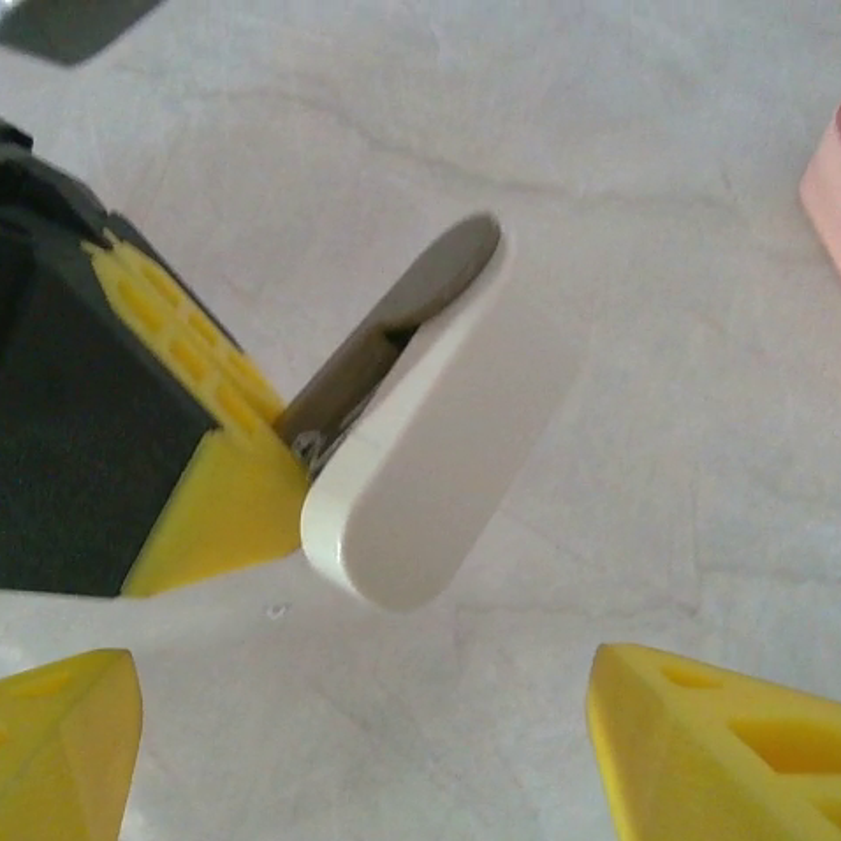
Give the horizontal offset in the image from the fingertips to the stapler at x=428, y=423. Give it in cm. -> right by 1.1
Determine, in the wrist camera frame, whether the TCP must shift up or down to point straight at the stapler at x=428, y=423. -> up
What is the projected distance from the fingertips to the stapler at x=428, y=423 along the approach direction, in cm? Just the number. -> 3.0
